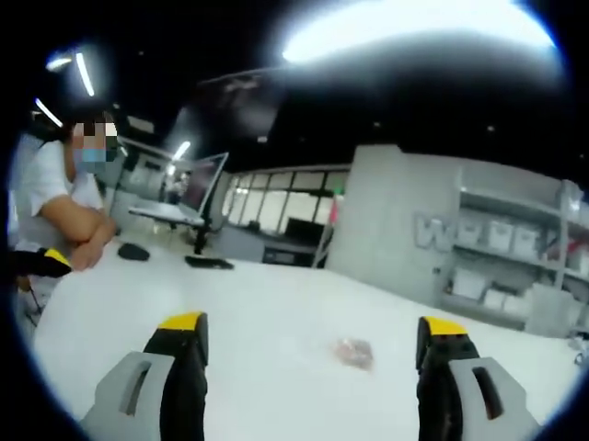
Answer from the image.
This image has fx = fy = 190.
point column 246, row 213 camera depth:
5364 millimeters
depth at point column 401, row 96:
1656 millimeters
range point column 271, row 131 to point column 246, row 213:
5083 millimeters
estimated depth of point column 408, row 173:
2509 millimeters
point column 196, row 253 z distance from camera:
726 millimeters
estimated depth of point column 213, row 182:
571 millimeters
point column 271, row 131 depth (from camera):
549 millimeters
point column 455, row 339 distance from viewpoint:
68 millimeters
